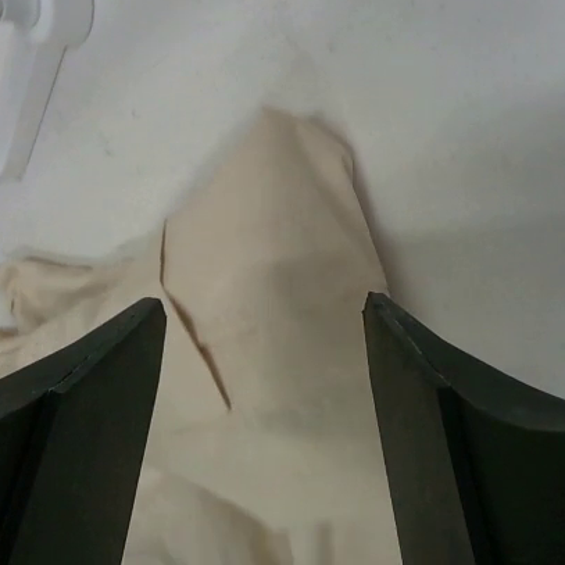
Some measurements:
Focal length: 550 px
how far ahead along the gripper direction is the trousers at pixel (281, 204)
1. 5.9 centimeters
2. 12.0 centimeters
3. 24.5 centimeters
1. 5.9 centimeters
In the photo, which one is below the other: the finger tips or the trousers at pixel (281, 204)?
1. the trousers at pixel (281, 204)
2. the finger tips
2. the finger tips
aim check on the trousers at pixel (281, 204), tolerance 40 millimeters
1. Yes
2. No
1. Yes
